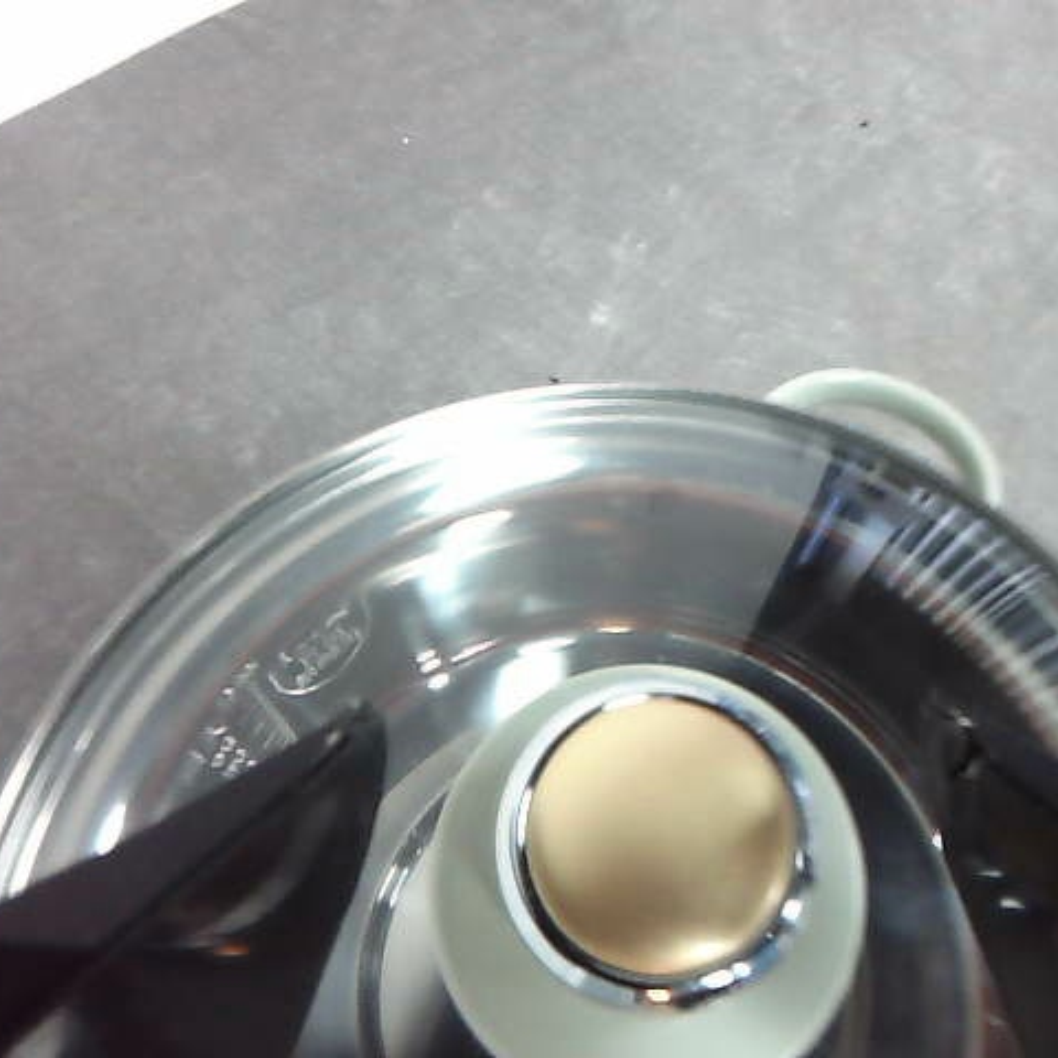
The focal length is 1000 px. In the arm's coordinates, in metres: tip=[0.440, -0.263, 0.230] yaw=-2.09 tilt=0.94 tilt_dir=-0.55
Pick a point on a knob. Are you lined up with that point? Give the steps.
Knob: pixel (660, 834)
Spot straight below the gripper: (650, 765)
Error right in the image ≈ 0.001 m
Error up in the image ≈ -0.010 m
Image right, in the arm's axes = (cos(yaw), sin(yaw)) = (cos(-2.09), sin(-2.09)) = (-0.496, -0.868)
Image up, in the arm's axes = (-sin(yaw), cos(yaw)) = (0.868, -0.496)
Move = error right * image right + error up * image up = 0.001 * (-0.496, -0.868) + (-0.010) * (0.868, -0.496) = (-0.009, 0.004) m
New position = tip + move = (0.440, -0.263) + (-0.009, 0.004) = (0.431, -0.259) m
Length of the move = sqrt((-0.009)^2 + 0.004^2) = 0.010 m
Lined up (within 0.02 m)? 0.010 < 0.02, so yes
